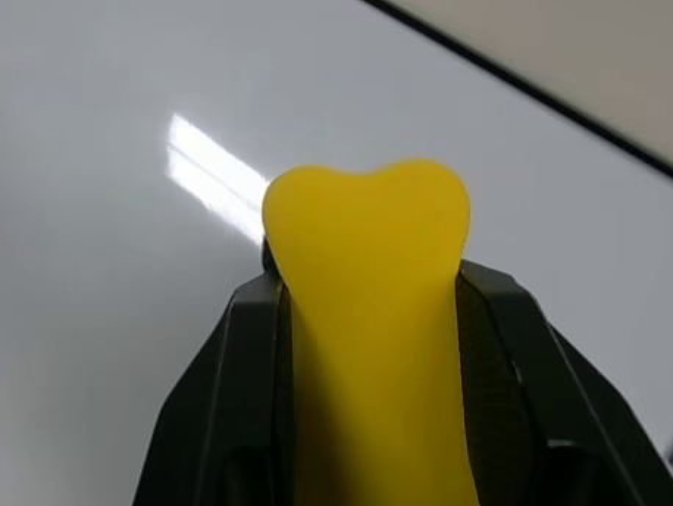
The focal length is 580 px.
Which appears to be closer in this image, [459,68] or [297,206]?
[297,206]

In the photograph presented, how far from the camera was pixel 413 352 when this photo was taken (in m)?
0.091

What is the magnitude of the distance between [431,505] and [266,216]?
0.168ft

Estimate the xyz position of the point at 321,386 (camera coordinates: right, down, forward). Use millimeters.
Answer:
(-2, 20, 89)

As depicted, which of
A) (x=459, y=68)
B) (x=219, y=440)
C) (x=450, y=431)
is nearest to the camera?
(x=219, y=440)

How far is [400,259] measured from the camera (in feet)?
0.314

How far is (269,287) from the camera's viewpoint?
9.2 centimetres

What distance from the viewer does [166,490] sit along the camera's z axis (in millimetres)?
60

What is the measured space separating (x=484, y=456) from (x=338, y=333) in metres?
0.027

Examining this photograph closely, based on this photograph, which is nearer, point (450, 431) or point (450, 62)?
point (450, 431)

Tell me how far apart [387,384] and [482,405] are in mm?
15

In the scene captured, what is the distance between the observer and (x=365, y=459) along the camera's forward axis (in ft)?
0.283

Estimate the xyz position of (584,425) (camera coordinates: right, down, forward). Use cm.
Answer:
(2.7, 1.9, 6.5)

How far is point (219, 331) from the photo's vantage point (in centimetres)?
8.1

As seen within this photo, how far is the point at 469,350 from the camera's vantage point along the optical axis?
0.088 metres

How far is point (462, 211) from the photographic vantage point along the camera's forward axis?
10.0cm

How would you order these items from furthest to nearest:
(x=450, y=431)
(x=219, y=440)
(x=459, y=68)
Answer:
(x=459, y=68)
(x=450, y=431)
(x=219, y=440)

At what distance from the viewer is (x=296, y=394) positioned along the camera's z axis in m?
0.090

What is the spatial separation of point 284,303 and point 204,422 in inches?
1.13

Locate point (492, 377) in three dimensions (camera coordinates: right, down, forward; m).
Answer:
(0.020, 0.016, 0.077)

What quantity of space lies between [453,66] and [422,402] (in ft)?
0.378

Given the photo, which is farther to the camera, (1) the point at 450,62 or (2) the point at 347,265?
(1) the point at 450,62

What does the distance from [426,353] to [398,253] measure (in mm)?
17
